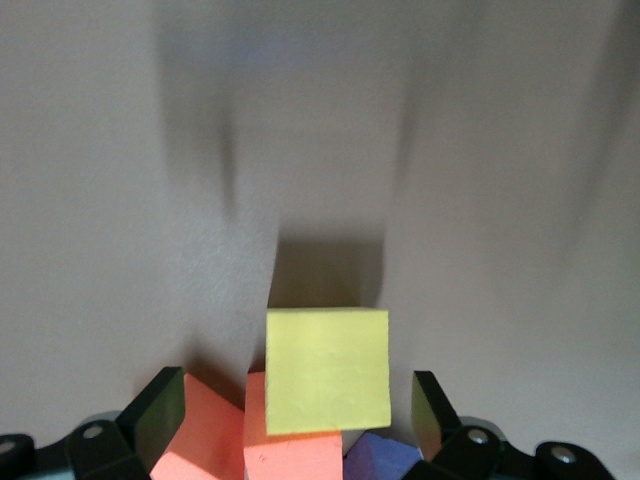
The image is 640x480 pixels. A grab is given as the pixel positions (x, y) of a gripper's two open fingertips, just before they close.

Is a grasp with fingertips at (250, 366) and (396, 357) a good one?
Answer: Yes

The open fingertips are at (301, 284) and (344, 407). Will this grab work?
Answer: No

